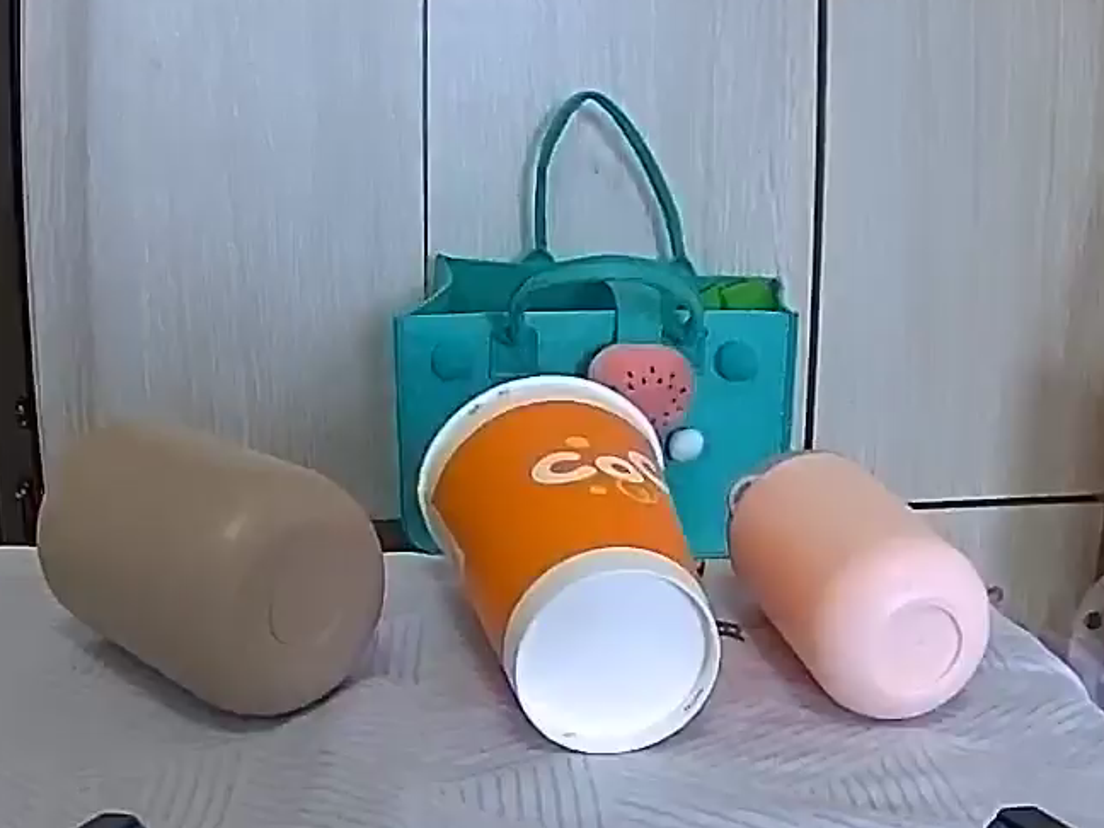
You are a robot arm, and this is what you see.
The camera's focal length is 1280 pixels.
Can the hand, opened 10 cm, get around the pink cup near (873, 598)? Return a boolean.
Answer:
True
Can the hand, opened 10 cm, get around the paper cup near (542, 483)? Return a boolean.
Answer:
True
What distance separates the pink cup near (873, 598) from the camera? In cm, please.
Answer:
35.9 cm, roughly.
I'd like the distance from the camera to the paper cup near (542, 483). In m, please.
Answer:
Close to 0.383 m.
